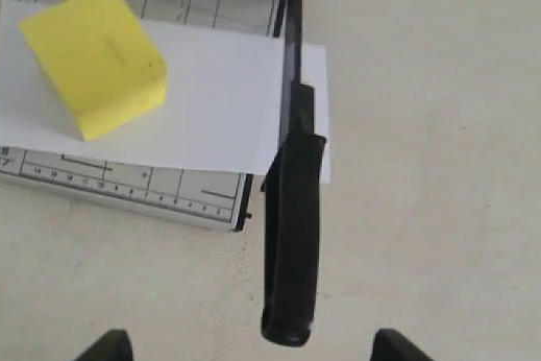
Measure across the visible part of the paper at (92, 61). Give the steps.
Actual span ≈ 6.0 cm
Endpoints: (53, 83), (145, 32)
Span in pixels = √((145 − 53)² + (83 − 32)²) = 105 px
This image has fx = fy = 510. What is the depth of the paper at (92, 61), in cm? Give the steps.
Depth = focal length × actual span / span in pixels = 510 × 6.0 / 105 = 29.1 cm
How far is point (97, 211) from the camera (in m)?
0.374
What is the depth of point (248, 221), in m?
0.394
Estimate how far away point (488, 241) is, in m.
0.428
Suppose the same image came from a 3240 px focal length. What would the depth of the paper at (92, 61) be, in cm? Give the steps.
Depth = focal length × actual span / span in pixels = 3240 × 6.0 / 105 = 185.1 cm
